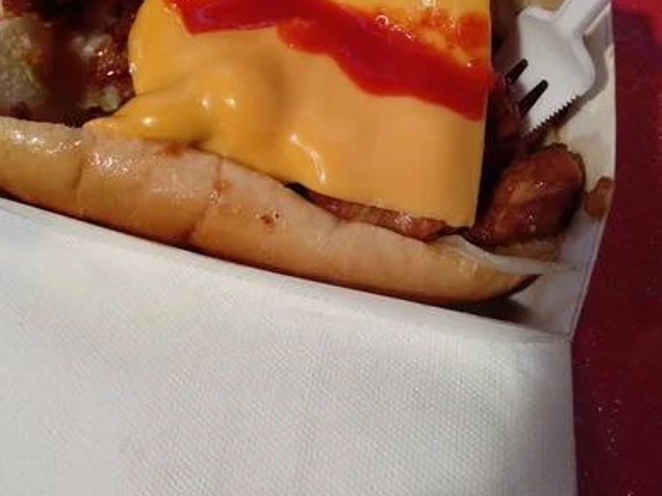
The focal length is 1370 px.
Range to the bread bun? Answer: Close to 0.323 m.
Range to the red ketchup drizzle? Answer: Close to 0.331 m.
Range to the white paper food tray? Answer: Close to 0.331 m.
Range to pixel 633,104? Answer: Close to 0.425 m.
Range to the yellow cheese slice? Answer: Close to 0.325 m.
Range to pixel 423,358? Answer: Close to 0.318 m.
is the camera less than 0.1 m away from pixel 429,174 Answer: no
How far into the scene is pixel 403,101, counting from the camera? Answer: Approximately 0.322 m.
